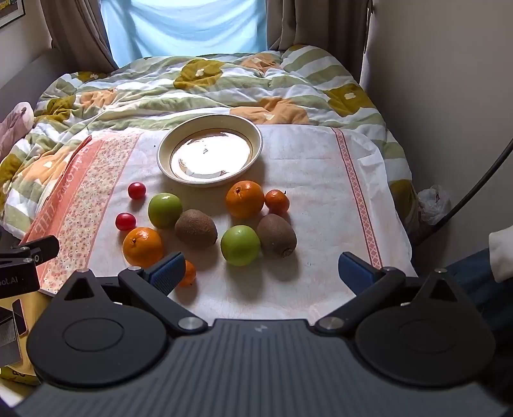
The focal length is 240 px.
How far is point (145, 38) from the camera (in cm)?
129.1
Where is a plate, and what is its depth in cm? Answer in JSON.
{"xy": [207, 151], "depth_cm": 46.2}
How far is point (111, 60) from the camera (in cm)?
129.6
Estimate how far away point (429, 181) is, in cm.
79.1
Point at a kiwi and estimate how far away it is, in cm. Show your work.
Pixel: (276, 235)
Endpoints: (269, 213), (283, 257)
Size in pixels = √((283 − 269)² + (257 − 213)²) = 46 px
Real size ≈ 6.5 cm
Distance = focal length × real size / size in pixels = 240 × 6.5 / 46 = 33.9 cm
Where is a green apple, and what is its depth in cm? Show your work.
Pixel: (239, 241)
Endpoints: (231, 227), (249, 263)
Size in pixels = √((249 − 231)² + (263 − 227)²) = 40 px
Real size ≈ 5.2 cm
Distance = focal length × real size / size in pixels = 240 × 5.2 / 40 = 31.2 cm
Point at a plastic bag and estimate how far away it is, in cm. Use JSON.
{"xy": [433, 200], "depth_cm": 70.8}
